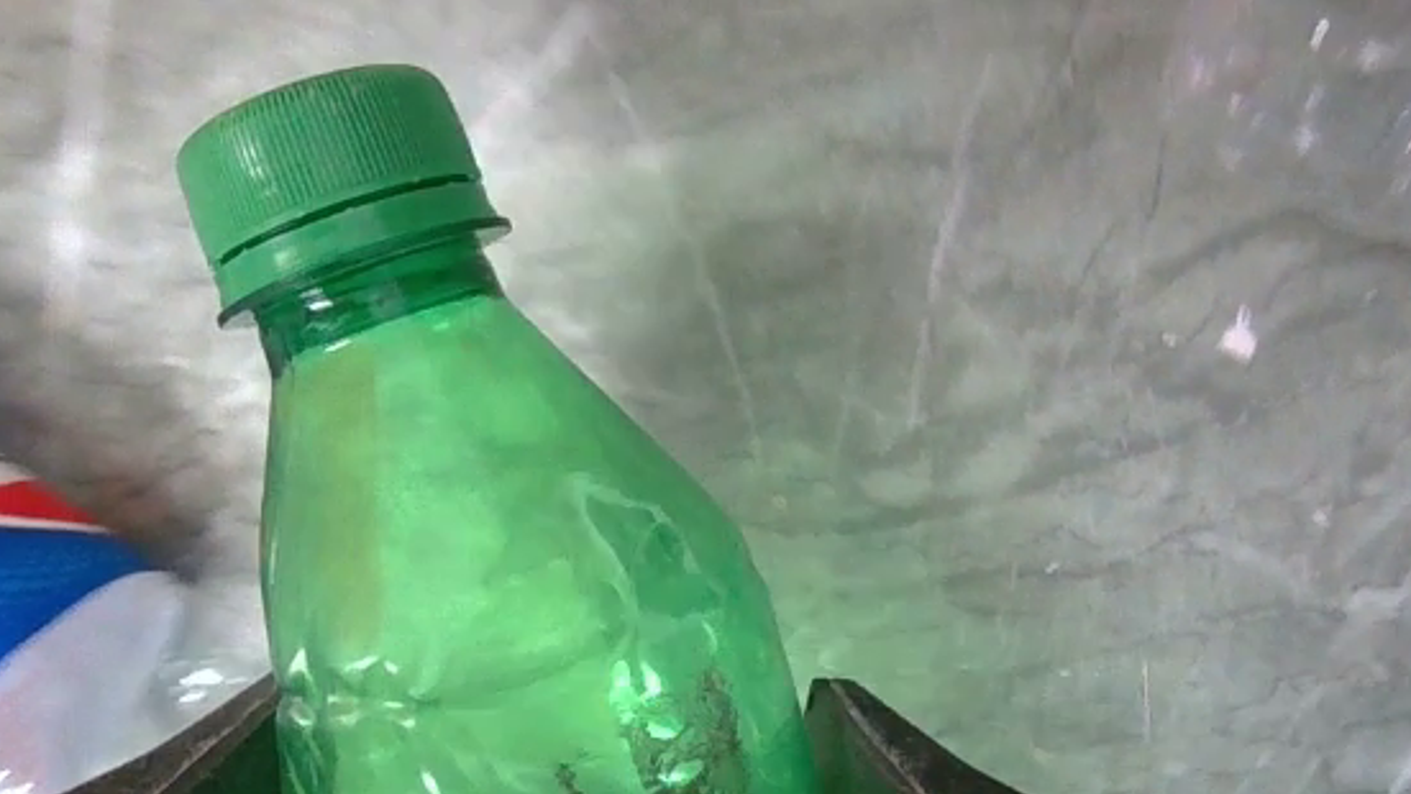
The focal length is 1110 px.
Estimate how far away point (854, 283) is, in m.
0.158
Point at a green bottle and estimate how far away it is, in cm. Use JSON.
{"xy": [513, 667], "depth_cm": 10.5}
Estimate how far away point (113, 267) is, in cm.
19.3
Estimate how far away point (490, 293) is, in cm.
11.9
